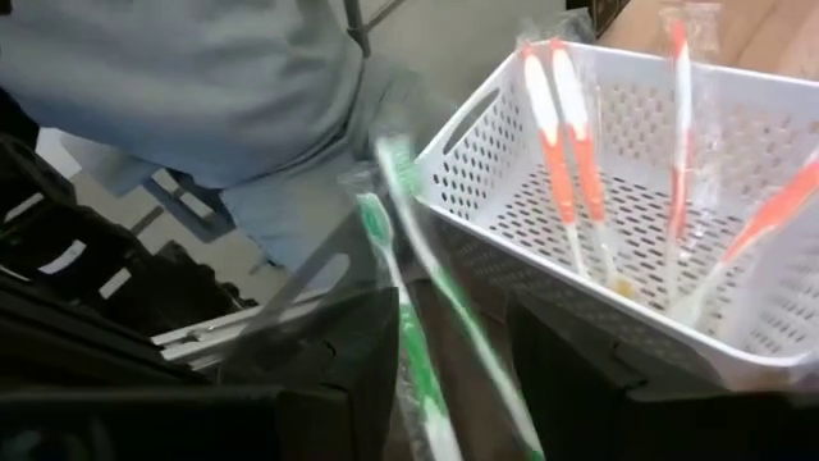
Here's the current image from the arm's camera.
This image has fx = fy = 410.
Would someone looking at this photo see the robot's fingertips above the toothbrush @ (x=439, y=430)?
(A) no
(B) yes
(B)

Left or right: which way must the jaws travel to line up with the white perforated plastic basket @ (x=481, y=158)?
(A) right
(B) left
(A)

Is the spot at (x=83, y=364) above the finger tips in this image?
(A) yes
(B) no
(B)

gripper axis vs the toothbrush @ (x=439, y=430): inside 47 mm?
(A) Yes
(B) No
(B)

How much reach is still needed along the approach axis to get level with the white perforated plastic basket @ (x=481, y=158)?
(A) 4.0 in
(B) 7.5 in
(B)

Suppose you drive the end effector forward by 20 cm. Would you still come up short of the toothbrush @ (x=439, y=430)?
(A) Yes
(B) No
(B)

